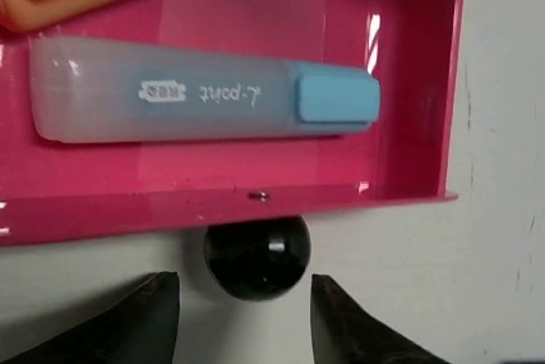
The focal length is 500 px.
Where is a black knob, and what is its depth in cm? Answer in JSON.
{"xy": [257, 258], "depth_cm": 13.7}
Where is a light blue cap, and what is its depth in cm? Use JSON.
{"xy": [338, 96], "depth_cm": 16.4}
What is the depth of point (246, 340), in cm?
17.7
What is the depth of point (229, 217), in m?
0.126
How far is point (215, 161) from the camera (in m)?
0.158
